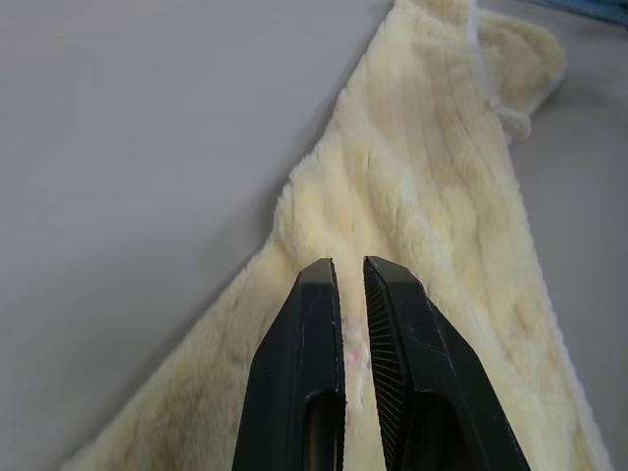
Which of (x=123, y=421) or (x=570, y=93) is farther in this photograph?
(x=570, y=93)

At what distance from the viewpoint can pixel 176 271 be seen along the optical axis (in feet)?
0.52

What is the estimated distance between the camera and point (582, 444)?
126 millimetres

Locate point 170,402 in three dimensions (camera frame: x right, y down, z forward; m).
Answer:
(-0.041, 0.047, 0.108)

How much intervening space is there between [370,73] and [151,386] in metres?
0.22

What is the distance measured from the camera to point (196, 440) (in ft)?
0.34

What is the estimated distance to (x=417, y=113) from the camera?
226 millimetres

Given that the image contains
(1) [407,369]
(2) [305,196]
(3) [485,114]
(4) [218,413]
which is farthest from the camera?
(3) [485,114]

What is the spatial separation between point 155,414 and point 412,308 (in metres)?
0.08

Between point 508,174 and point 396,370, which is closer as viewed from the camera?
point 396,370

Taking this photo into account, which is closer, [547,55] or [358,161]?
[358,161]

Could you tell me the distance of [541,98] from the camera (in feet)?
0.82

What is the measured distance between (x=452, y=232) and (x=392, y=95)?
11.1cm

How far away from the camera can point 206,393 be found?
0.11 m

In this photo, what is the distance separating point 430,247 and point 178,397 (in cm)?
10.2

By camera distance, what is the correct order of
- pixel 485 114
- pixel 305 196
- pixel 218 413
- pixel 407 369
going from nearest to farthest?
1. pixel 407 369
2. pixel 218 413
3. pixel 305 196
4. pixel 485 114

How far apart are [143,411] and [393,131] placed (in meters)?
0.17

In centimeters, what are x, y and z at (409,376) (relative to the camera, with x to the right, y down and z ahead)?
(1.5, 2.2, 6.1)

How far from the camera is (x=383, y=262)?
0.09 m

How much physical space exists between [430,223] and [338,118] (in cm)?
8.2

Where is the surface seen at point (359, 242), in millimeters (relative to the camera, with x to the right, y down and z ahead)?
(17, 2, 147)

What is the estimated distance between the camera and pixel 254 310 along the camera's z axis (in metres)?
0.13

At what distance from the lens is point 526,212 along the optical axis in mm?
188
